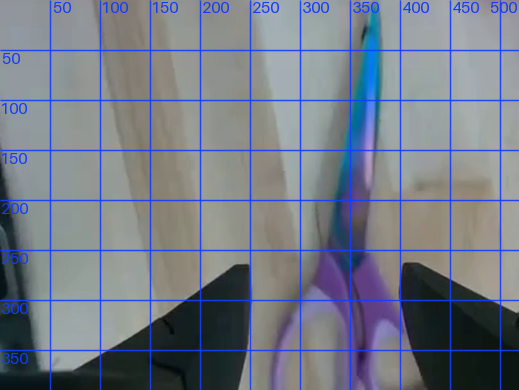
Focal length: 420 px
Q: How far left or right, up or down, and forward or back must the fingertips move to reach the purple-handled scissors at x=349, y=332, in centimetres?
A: 1.3 right, 5.8 down and 6.0 forward
